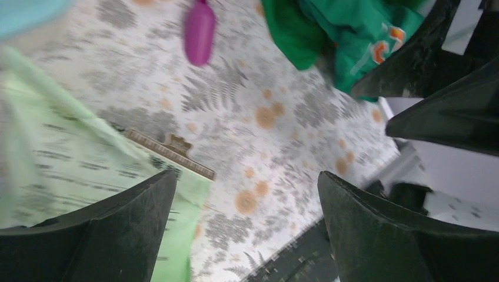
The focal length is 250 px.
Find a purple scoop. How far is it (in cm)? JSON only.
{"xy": [200, 23], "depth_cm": 44.8}
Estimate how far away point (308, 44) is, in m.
0.591
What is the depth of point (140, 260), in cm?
10.3
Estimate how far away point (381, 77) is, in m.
0.252
